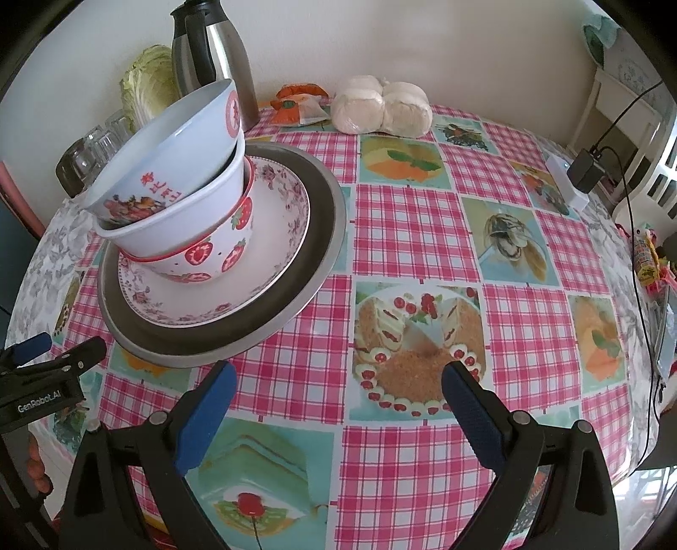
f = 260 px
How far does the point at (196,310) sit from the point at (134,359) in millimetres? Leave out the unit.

107

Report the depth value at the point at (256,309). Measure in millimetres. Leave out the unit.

155

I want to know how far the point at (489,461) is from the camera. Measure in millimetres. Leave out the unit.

60

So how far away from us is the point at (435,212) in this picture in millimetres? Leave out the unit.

262

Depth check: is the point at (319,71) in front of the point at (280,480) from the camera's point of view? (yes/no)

No.

